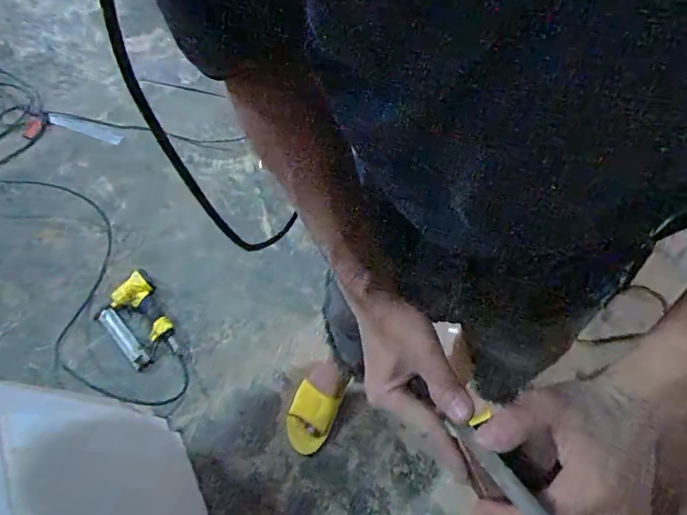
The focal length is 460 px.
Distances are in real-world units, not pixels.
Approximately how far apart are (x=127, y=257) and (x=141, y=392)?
407 millimetres

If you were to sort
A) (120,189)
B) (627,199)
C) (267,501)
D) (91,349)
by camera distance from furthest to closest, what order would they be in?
(120,189), (91,349), (267,501), (627,199)

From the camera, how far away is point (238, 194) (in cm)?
153.4

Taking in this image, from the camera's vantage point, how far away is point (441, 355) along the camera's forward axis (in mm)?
358

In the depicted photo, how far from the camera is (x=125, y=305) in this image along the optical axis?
1257 millimetres

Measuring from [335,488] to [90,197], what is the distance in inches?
43.62

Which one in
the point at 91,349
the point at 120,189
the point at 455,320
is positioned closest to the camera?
the point at 455,320

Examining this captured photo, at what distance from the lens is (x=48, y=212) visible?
4.515ft

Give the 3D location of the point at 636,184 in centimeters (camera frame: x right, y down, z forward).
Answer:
(19.4, -4.8, 31.2)

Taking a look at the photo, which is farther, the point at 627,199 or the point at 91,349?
the point at 91,349

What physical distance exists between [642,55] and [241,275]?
45.94 inches

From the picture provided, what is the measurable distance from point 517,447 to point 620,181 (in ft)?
0.632

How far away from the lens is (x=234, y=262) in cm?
134.8

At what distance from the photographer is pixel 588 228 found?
1.094ft

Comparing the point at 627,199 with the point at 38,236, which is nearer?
the point at 627,199

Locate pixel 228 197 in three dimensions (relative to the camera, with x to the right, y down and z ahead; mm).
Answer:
(-385, -201, 1533)

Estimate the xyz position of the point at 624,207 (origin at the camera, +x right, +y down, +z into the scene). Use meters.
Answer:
(0.189, -0.034, 0.316)

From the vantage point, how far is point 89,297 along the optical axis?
1292 millimetres

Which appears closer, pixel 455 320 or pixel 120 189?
pixel 455 320

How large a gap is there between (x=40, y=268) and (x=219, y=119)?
77.5 centimetres

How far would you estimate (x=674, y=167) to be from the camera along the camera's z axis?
0.296m

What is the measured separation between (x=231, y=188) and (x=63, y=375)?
0.730 meters

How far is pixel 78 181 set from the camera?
145.4 cm
